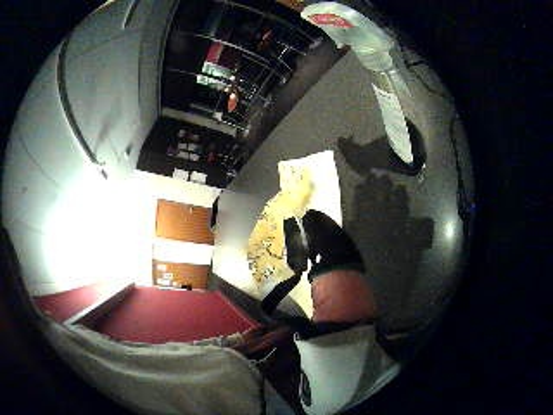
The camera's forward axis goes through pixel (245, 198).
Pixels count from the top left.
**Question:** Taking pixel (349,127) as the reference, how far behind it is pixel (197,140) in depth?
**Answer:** roughly 3.59 m

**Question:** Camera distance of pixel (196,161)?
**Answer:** roughly 3.51 m

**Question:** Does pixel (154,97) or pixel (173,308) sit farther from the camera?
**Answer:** pixel (154,97)

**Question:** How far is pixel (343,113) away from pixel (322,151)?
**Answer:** roughly 0.11 m

